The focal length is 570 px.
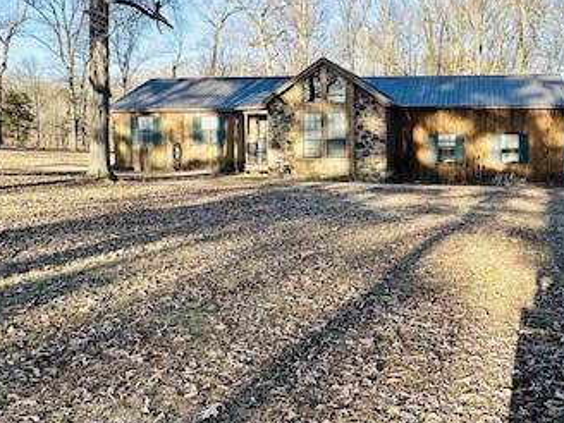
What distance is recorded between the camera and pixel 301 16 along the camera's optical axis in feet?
105

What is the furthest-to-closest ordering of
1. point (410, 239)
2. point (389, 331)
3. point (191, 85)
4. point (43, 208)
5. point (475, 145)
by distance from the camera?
1. point (191, 85)
2. point (475, 145)
3. point (43, 208)
4. point (410, 239)
5. point (389, 331)

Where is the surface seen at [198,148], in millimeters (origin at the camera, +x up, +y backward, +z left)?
(2602, -23843, 3267)

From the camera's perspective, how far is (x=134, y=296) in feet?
19.9

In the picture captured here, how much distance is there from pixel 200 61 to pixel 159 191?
97.7ft

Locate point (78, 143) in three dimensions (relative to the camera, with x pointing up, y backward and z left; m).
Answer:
(5.79, -50.01, 16.47)

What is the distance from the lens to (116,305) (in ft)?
19.1

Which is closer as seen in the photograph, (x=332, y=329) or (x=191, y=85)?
(x=332, y=329)

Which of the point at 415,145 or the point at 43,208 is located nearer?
the point at 43,208

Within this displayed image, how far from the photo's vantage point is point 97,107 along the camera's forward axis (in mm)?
15635

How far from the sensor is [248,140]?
2400 cm

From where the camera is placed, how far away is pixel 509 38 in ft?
98.7

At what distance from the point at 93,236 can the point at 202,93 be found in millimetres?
16876

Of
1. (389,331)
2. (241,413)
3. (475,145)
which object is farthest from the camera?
(475,145)

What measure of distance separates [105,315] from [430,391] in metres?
3.06

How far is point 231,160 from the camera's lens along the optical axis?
2334cm

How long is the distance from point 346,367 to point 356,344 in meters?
0.42

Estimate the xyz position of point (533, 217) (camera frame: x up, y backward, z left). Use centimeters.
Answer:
(-13, -1090, -501)

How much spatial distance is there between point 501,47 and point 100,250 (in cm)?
2871

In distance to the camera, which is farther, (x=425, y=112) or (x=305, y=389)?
(x=425, y=112)

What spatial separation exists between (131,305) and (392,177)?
15.3 m

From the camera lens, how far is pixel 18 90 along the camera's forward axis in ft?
176

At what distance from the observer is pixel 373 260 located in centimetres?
740
